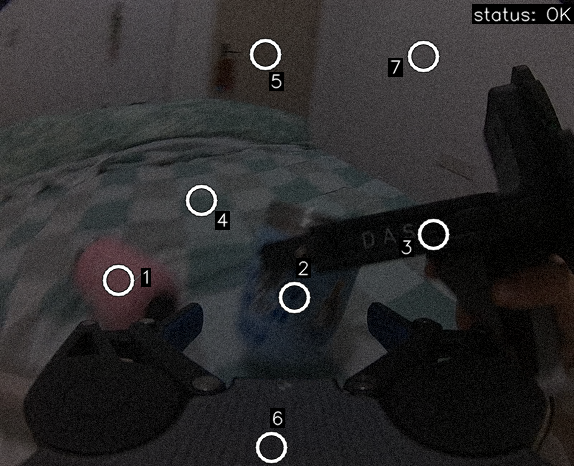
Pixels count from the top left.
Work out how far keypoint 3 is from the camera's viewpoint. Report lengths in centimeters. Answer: The range from the camera to keypoint 3 is 10.5 centimeters.
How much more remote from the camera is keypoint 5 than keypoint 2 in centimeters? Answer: Compared with keypoint 2, keypoint 5 is farther from the lens by 155.5 centimeters.
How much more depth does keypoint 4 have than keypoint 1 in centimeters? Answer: Along the optical axis, keypoint 4 is offset behind keypoint 1 by 30.1 centimeters.
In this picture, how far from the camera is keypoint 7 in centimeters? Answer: From the lens, keypoint 7 is about 117.6 centimeters away.
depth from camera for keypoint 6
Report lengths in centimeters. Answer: Along the camera's viewing axis, keypoint 6 is 4.1 centimeters out.
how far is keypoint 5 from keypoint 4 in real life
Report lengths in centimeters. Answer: The estimated distance from keypoint 5 to keypoint 4 is 182.2 centimeters.
